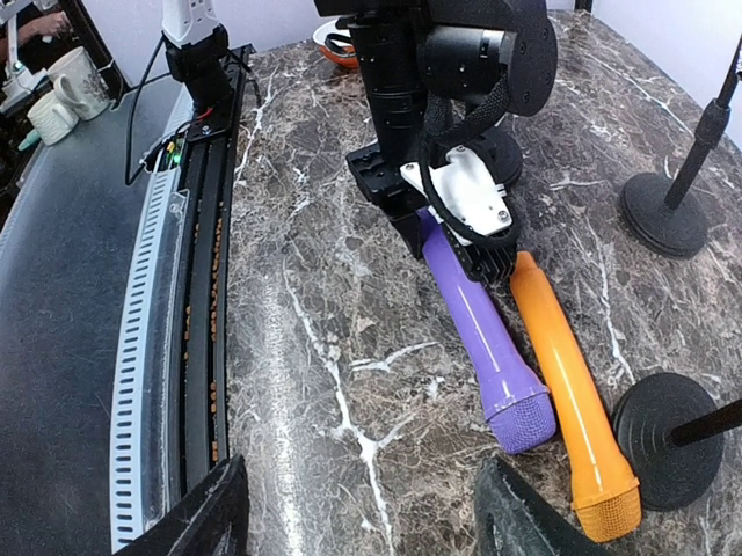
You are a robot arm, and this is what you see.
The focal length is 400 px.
Query: Which side, right or left, should the arm veer to avoid clipping the orange microphone near (x=606, y=504)?
Result: left
Query: When adding a border on one side to centre the orange microphone near (x=606, y=504), which side gets the border, left or right?
Result: right
Query: Suppose the lens faces north horizontally: is the purple microphone near (x=518, y=414) more to the east or west of the image centre?
Result: east
